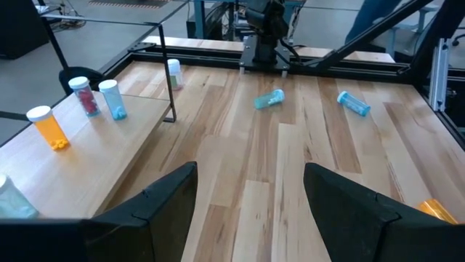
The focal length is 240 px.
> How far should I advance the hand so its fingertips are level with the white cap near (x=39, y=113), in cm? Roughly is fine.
20
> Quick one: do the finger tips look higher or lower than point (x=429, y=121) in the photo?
Lower
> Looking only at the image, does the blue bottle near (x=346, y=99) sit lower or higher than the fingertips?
Higher
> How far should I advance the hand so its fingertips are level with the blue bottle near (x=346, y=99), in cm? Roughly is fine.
38
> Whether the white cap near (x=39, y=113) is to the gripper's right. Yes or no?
No
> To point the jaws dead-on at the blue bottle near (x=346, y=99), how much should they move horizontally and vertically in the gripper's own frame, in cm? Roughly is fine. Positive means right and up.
+22, -5
